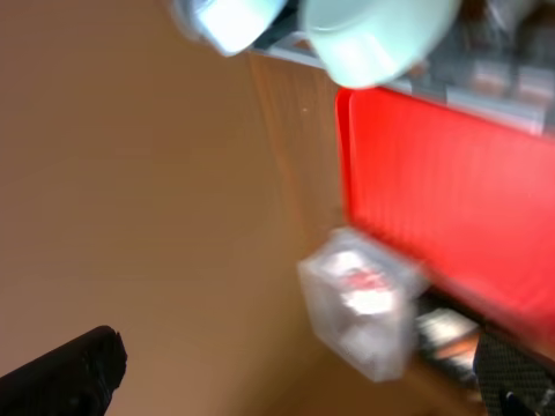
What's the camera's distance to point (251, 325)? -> approx. 88.1 centimeters
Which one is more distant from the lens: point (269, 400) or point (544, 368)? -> point (269, 400)
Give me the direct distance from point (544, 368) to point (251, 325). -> approx. 85.6 centimeters
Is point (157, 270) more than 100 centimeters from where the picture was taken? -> no
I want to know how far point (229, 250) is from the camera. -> approx. 72.6 centimeters
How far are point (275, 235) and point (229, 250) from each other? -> approx. 12.7 centimeters
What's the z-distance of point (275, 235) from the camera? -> approx. 81.4 centimeters
